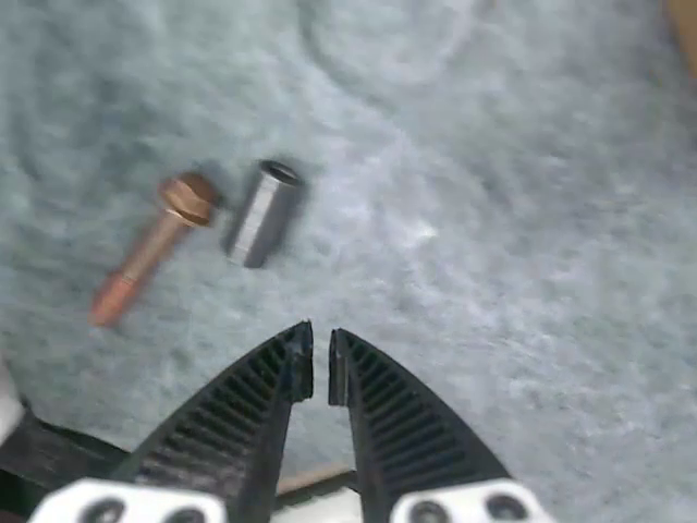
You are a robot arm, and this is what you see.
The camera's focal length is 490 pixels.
Prompt: Let me check the distance from the surface at x=206, y=342 to the surface at x=675, y=353. Report lengths in cm.
Response: Looks like 18.9 cm.

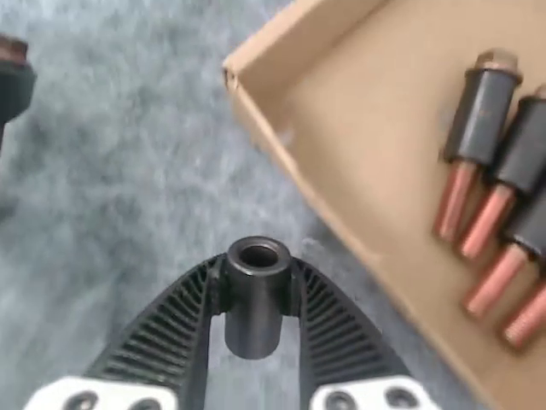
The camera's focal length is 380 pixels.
Prompt: Let me check the distance from the surface at x=374, y=68 to the surface at x=266, y=182. Report lengths in cm.
Response: Looks like 6.9 cm.

